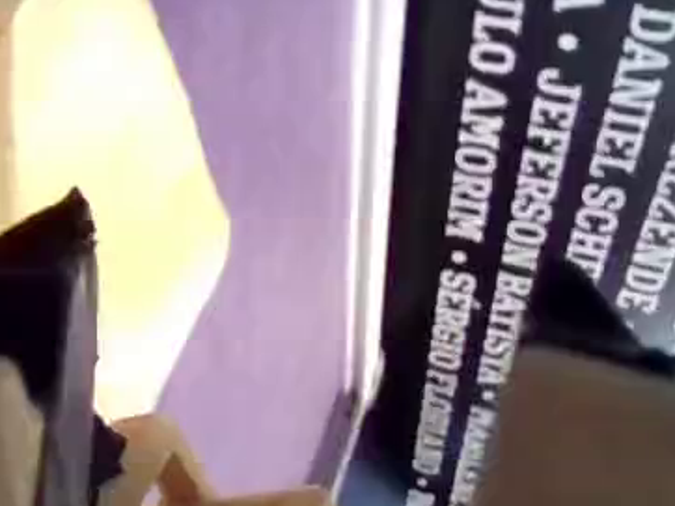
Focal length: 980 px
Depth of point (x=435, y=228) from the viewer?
76.9 cm, roughly.
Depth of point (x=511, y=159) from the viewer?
69.6 cm, roughly.
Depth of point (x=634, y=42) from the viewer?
60.5 cm, roughly.
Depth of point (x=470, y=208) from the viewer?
74.3 cm, roughly.
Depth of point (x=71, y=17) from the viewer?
19.4 cm, roughly.
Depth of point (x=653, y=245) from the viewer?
71.9 cm, roughly.
